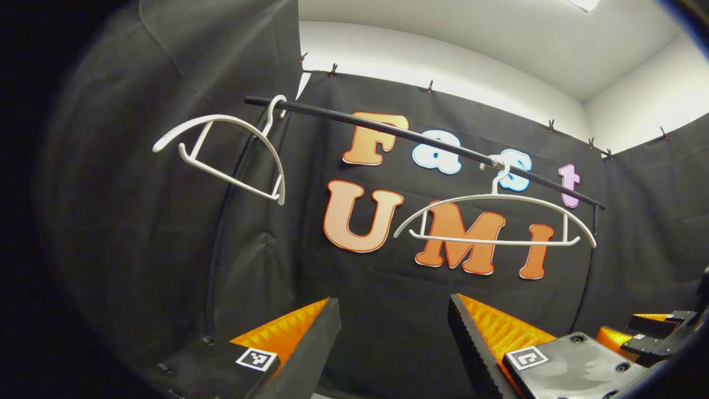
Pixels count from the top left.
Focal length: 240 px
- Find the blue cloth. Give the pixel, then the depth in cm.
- No blue cloth in view, so I can't say.
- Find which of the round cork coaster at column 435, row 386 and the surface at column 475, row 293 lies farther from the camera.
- There isn't a round cork coaster in this view.
- In terms of distance to the camera, which is greater: the surface at column 504, row 165 or the surface at column 426, row 100?
- the surface at column 426, row 100
- At which pixel can you see a black rail, and how far away, in cm?
- column 379, row 125, 38.9 cm
